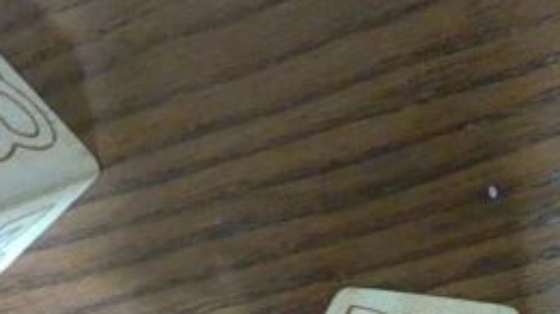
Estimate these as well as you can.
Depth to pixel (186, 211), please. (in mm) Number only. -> 116
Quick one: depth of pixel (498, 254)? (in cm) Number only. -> 10.4
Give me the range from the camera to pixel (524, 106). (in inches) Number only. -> 3.9
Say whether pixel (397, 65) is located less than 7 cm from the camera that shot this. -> nope
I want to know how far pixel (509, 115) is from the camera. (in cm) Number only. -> 10.0
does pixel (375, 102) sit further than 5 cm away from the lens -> yep
